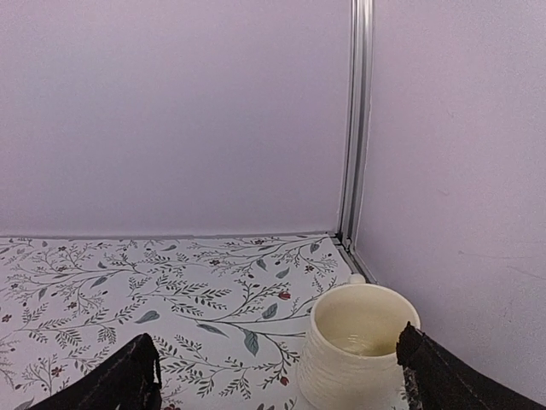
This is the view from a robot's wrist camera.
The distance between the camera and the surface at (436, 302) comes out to 298 mm.
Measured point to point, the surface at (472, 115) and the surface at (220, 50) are 372 mm apart.
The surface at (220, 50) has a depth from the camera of 418 mm.
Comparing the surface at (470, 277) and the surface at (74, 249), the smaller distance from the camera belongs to the surface at (470, 277).
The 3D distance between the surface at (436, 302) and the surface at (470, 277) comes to 69 mm.
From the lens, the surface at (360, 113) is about 467 mm away.
